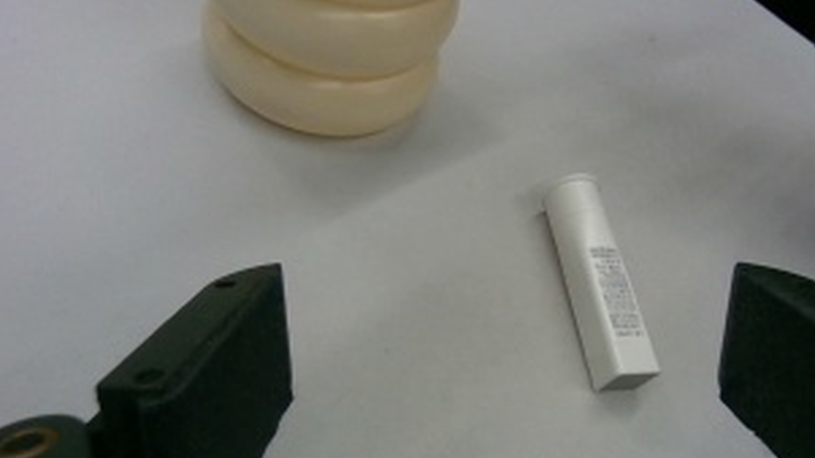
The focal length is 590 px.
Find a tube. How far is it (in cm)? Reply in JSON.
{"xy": [599, 277], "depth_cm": 22.9}
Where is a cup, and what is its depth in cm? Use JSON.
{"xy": [334, 25], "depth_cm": 20.7}
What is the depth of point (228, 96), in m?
0.26
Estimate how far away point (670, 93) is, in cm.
36.5
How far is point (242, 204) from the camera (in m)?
0.23
